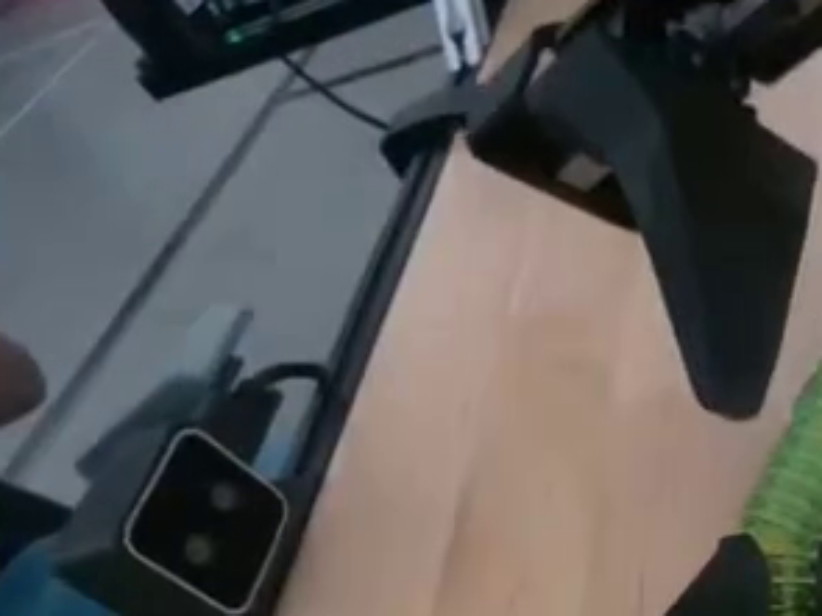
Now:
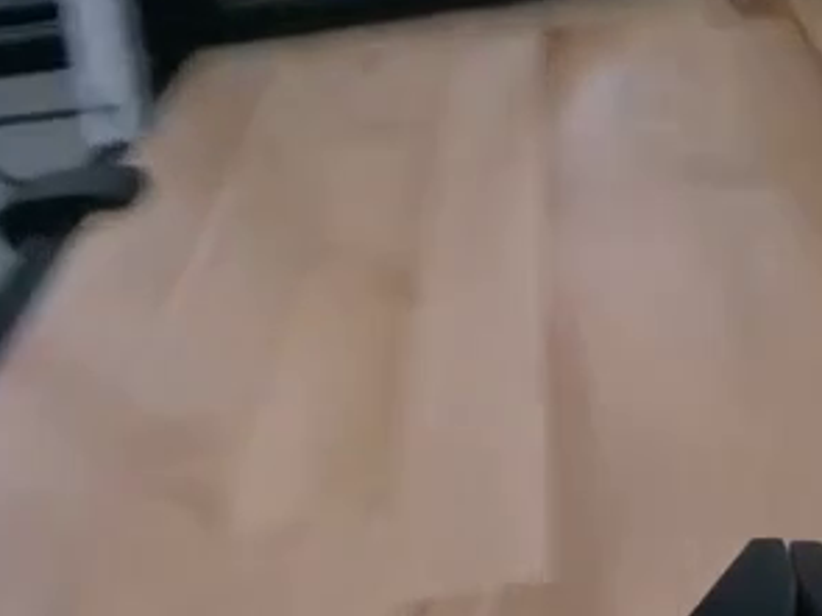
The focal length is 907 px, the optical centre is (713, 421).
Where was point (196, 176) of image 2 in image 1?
hidden
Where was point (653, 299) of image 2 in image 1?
out of view
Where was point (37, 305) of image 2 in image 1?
[425, 216]
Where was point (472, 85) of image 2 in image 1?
out of view
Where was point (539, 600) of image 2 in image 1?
out of view
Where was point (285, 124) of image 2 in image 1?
hidden
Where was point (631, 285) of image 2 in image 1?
out of view
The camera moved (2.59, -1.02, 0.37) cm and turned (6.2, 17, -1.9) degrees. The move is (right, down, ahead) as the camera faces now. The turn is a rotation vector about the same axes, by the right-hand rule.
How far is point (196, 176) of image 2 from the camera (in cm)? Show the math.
Match in image 1: hidden, so can't triangulate
Estimated depth ~ 40.5 cm
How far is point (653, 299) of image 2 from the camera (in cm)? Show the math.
Match in image 1: out of view, so can't triangulate
Estimated depth ~ 31.2 cm
